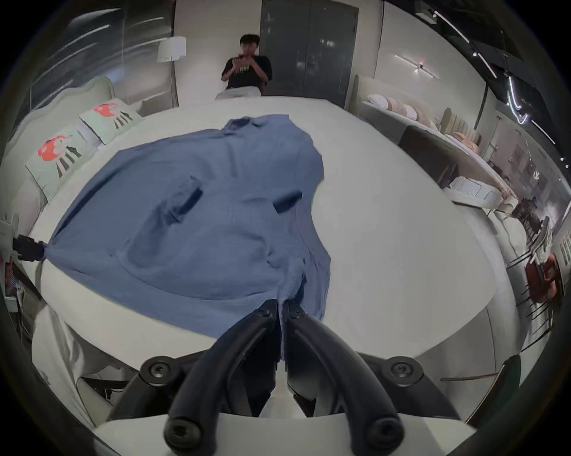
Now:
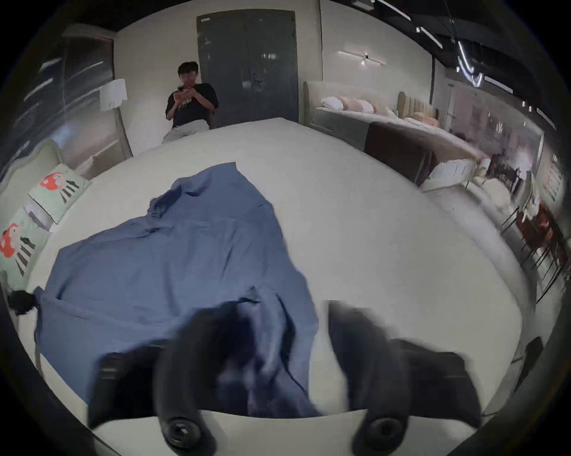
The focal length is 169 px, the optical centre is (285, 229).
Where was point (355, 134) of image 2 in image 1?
[393, 132]
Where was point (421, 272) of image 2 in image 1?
[399, 191]
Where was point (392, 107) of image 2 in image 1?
[436, 120]
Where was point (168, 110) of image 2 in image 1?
[225, 72]
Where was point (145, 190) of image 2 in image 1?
[212, 121]
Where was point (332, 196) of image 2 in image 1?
[350, 145]
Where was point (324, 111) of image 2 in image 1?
[369, 106]
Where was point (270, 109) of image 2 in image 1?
[319, 93]
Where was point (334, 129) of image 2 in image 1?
[374, 124]
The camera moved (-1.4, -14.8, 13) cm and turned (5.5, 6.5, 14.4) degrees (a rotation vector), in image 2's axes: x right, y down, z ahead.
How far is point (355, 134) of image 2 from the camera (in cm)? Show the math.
Match in image 1: (393, 132)
Lens distortion: too large to triangulate
Depth by eye: about 151.9 cm
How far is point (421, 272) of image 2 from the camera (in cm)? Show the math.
Match in image 1: (399, 191)
Lens distortion: too large to triangulate
Depth by eye: about 16.8 cm
